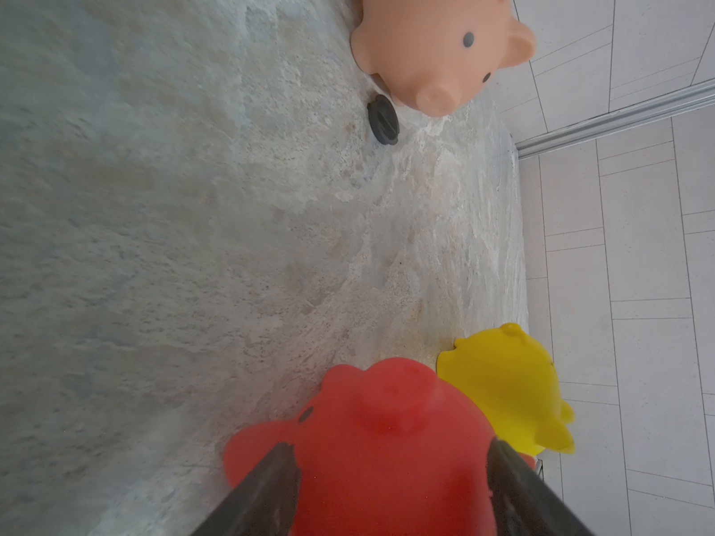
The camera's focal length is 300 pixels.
Would it be a mistake to say the red piggy bank at pixel <390, 438> is farther from the camera than the peach-pink piggy bank at pixel <435, 47>? Answer in JSON.

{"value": "yes"}

If the two objects were slid sideways until they lined up along the camera's line of sight, which would block the other from view, the red piggy bank at pixel <390, 438> or the peach-pink piggy bank at pixel <435, 47>? Answer in JSON.

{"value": "the red piggy bank"}

